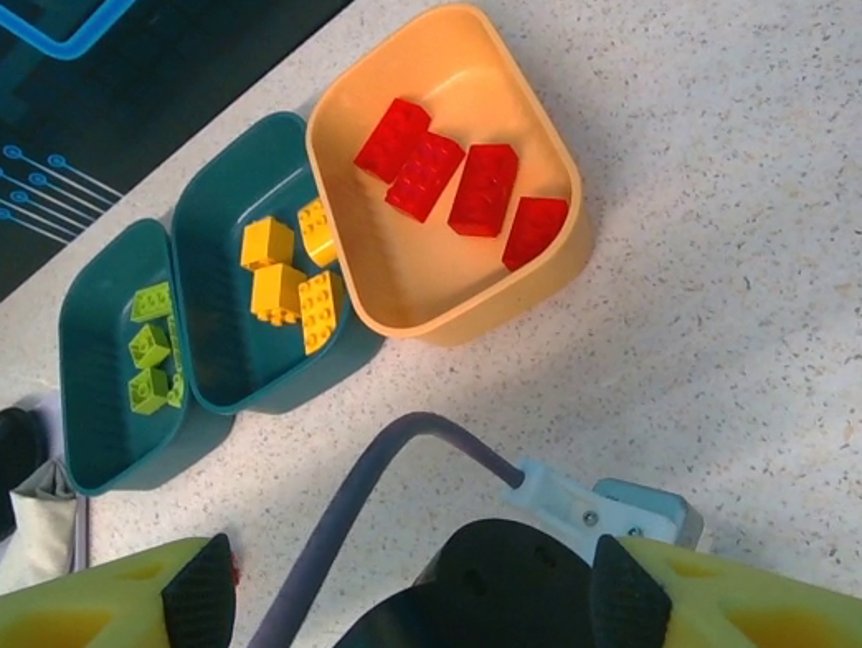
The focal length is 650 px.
Distance from the fingertips to the red lego seen at (489,174): 388 millimetres.
The Euclidean distance from the gripper fingertips to the yellow-orange lego seen at (324,290) is 429 millimetres.
